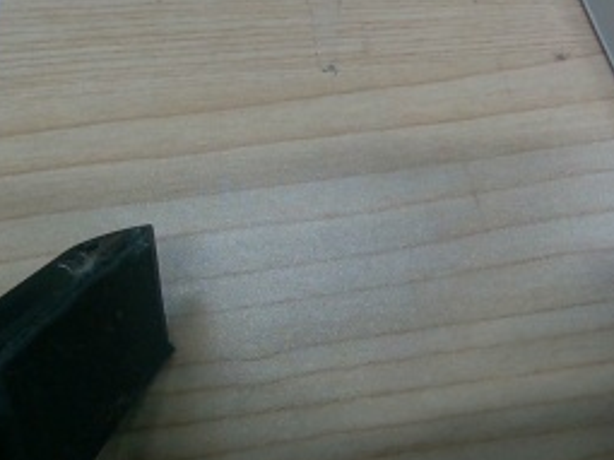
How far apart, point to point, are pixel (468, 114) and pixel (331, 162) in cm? 3.3
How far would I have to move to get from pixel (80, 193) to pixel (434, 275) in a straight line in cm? 7.5
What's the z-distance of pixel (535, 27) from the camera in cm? 12.2
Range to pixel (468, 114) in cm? 11.4
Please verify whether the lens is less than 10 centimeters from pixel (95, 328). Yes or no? Yes
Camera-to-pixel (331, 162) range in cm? 11.2
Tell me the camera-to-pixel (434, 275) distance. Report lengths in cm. 9.9
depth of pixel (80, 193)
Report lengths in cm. 11.5
